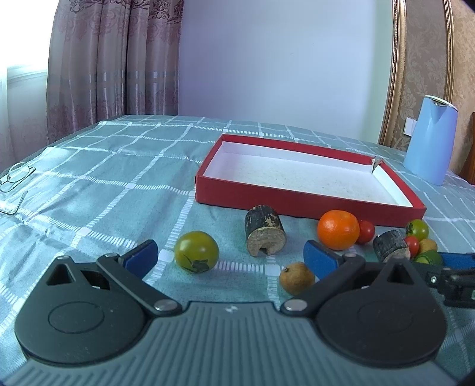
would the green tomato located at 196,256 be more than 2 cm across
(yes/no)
Yes

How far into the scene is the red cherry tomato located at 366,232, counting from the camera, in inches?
7.6 in

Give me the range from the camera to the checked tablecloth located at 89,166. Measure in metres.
0.305 m

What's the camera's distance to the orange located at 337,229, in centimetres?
18.5 cm

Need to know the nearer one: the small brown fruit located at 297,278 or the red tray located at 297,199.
The small brown fruit

